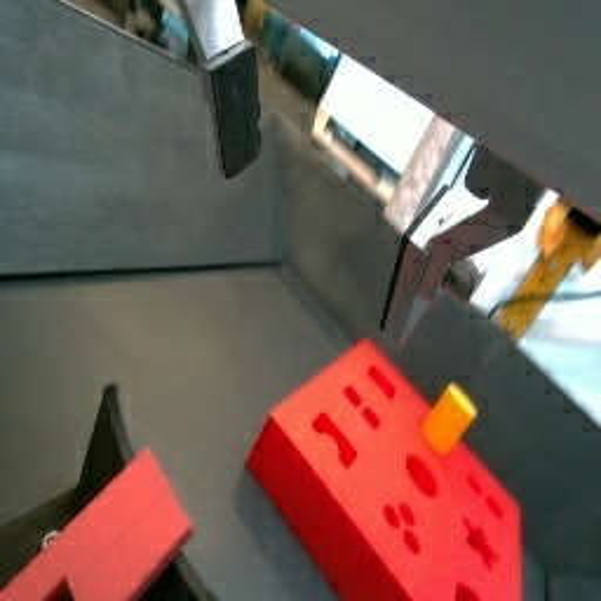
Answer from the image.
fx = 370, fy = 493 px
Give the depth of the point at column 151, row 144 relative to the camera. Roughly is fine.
~0.44 metres
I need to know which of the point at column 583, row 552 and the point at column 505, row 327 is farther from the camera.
the point at column 505, row 327
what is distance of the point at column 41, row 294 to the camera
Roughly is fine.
~0.32 metres
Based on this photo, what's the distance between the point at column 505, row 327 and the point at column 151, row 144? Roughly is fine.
~0.52 metres
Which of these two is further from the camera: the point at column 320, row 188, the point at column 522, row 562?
the point at column 320, row 188
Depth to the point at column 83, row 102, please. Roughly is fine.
~0.37 metres
